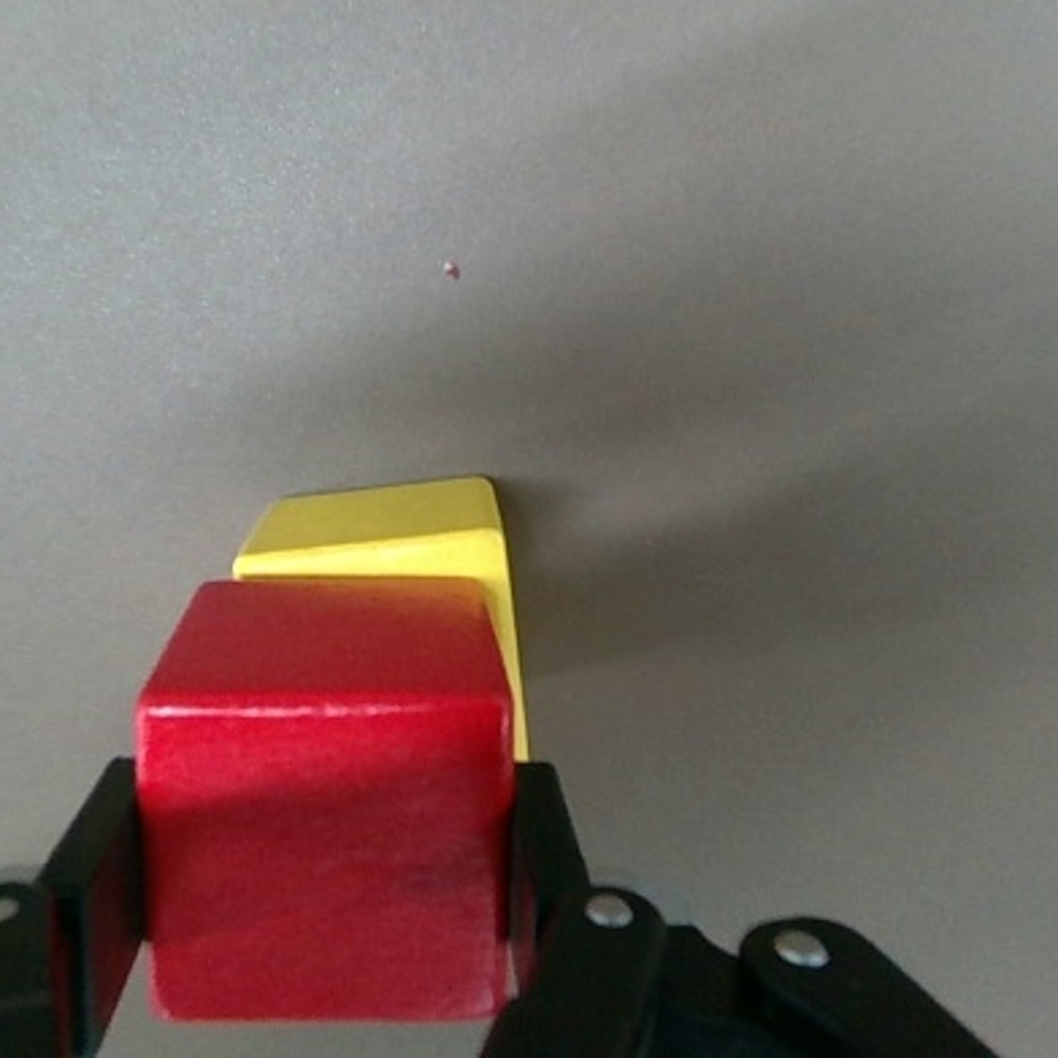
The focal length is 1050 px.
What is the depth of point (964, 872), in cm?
24.2
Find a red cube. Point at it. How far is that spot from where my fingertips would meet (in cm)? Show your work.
Where the fingertips would meet: pixel (329, 816), depth ≈ 16.4 cm
Red cube: pixel (320, 805), depth ≈ 13.9 cm
Ahead = object depth − fingertip depth = 13.9 − 16.4 = -2.5 cm
Right of the fingertips ≈ 0.0 cm
Down from the fingertips ≈ -1.1 cm
Total distance = √(ahead² + right² + down²) = √((-2.5)² + 0.0² + (-1.1)²) = 2.7 cm
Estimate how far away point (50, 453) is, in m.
0.230
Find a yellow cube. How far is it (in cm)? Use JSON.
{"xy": [404, 553], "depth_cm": 18.7}
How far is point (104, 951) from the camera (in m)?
0.128
